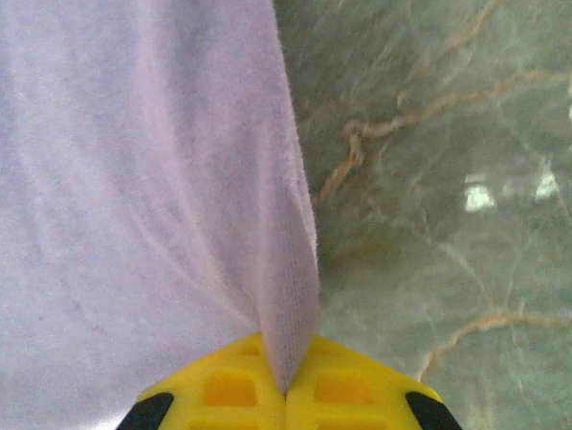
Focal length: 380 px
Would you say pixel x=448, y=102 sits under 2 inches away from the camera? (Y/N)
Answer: N
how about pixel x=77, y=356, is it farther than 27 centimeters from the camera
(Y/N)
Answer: N
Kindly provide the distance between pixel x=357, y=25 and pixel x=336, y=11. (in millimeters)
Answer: 6 millimeters
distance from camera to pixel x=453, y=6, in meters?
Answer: 0.077 meters
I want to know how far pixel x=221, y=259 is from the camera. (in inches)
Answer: 4.1 inches
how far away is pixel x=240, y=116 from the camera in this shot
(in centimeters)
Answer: 9.3 centimeters
